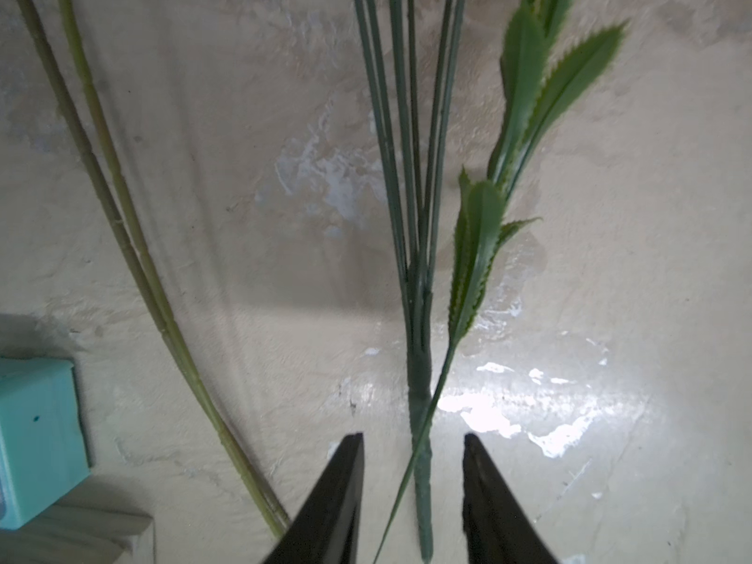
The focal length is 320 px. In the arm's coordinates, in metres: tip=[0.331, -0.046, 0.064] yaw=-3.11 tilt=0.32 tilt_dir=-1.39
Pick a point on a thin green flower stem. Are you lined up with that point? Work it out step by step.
Thin green flower stem: at (216, 419)
Where the gripper would land: (412, 378)
Offset right in the image ≈ -0.096 m
Offset up in the image ≈ -0.026 m
Image right, in the arm's axes = (cos(yaw), sin(yaw)) = (cos(-3.11), sin(-3.11)) = (-1.000, -0.032)
Image up, in the arm's axes = (-sin(yaw), cos(yaw)) = (0.032, -1.000)
Move = offset right × image right + offset up × image up = -0.096 × (-1.000, -0.032) + (-0.026) × (0.032, -1.000) = (0.095, 0.029) m
New position = tip + move = (0.331, -0.046) + (0.095, 0.029) = (0.426, -0.017) m
Distance to move = √(0.095² + 0.029²) = 0.099 m
Lined up (within 0.02 m)? 0.099 ≥ 0.02, so no
